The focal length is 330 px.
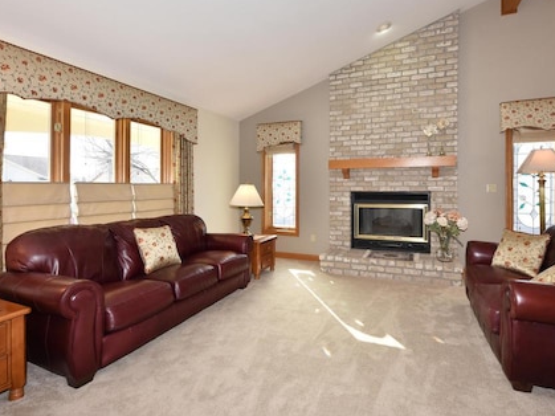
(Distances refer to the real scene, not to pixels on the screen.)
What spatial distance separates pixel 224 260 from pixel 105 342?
1.41 metres

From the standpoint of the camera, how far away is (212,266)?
3.44 m

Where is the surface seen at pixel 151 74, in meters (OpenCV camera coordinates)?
(-1.44, -1.57, 3.89)

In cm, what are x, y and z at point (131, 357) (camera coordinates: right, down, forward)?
(-103, 106, 261)

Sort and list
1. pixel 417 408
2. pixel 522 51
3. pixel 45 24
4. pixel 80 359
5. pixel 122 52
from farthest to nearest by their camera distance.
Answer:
pixel 522 51
pixel 122 52
pixel 45 24
pixel 80 359
pixel 417 408

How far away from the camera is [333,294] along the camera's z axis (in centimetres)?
382

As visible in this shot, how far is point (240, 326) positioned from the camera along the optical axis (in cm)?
303

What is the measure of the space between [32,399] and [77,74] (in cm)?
274

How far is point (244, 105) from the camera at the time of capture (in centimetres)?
536

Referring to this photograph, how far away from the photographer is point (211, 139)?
533 cm

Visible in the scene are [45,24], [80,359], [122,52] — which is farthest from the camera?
[122,52]

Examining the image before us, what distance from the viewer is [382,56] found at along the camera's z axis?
15.8ft

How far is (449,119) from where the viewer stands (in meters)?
4.41

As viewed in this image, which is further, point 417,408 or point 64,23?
point 64,23

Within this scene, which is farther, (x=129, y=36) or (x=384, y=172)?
(x=384, y=172)

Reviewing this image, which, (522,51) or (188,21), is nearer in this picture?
(188,21)

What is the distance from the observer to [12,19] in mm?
2604

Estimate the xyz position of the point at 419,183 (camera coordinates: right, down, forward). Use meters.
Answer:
(2.13, -0.38, 4.69)

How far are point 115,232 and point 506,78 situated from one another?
201 inches

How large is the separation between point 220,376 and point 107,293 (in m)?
1.02

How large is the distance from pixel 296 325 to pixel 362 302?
905mm

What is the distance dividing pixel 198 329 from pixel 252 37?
303 cm

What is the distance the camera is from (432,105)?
4504 millimetres
